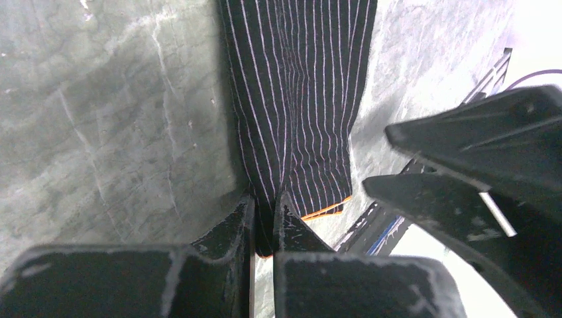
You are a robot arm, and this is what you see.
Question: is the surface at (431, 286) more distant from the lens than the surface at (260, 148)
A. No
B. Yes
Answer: A

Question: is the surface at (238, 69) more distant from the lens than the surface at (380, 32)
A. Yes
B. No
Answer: B

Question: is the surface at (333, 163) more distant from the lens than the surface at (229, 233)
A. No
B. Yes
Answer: B

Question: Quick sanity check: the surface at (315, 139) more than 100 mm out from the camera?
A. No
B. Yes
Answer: B

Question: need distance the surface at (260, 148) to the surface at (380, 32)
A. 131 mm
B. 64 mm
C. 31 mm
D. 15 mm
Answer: A

